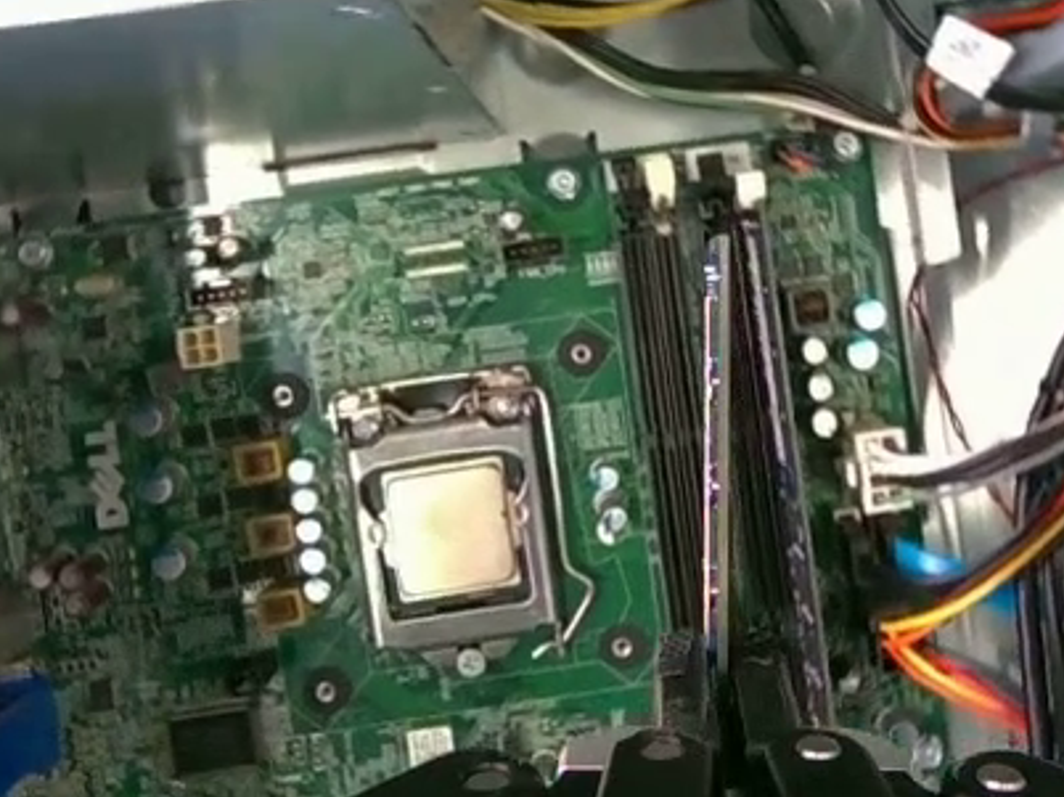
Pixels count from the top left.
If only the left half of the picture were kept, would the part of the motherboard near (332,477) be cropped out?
no
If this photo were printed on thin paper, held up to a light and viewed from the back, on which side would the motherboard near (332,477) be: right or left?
right
